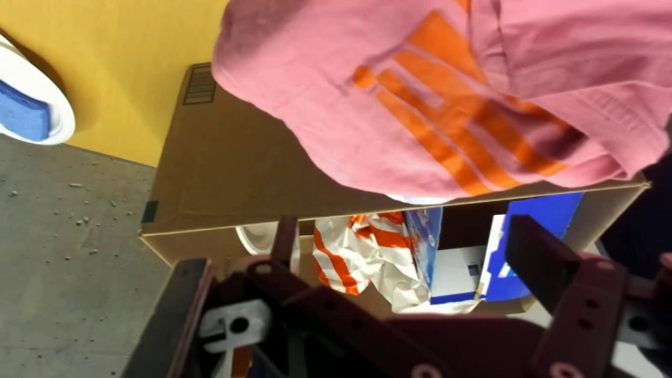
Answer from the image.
**Question:** Out of the point at x=610, y=214 and the point at x=239, y=230, which one is the farther away?
**Answer:** The point at x=239, y=230

**Question:** What distance separates the point at x=239, y=230 from the point at x=242, y=307?
**Answer:** 544 mm

**Question:** In the actual world, the point at x=641, y=187 is how far from the point at x=290, y=79?
**Answer:** 320 mm

**Question:** Tell me the distance from the viewpoint to the point at x=140, y=101.
**Answer:** 579 mm

**Question:** Does the point at x=242, y=307 appear deeper in the image than the point at x=290, y=79? Yes or no?
**Answer:** No

**Question:** Tell me which of the point at x=433, y=192 and the point at x=641, y=187 is more distant from the lens.
**Answer:** The point at x=641, y=187

